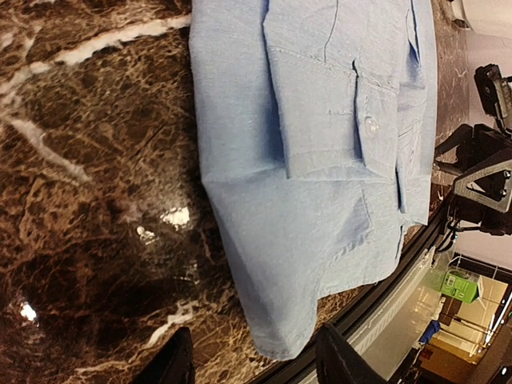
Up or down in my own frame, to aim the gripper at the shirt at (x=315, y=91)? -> You'd move up.
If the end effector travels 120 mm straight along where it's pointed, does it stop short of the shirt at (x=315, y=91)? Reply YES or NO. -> NO
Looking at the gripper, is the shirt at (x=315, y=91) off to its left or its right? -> Easy: right.
